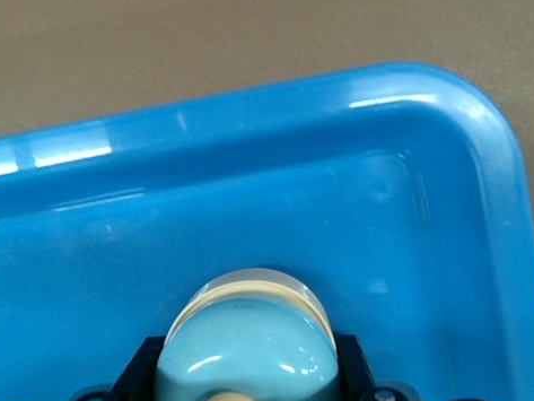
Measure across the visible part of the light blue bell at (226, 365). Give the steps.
Actual size ~ 5.4 cm
Endpoints: (157, 365), (338, 365)
Apparent size = 338 - 157 = 181 px
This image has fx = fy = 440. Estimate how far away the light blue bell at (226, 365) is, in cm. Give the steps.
Distance from the camera = focal length * actual size / apparent size = 440 * 5.4 / 181 = 13.1 cm
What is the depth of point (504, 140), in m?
0.123
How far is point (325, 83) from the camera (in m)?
0.124
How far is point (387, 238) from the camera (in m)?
0.154
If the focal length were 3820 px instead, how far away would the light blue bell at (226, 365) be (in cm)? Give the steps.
Distance from the camera = focal length * actual size / apparent size = 3820 * 5.4 / 181 = 114.0 cm
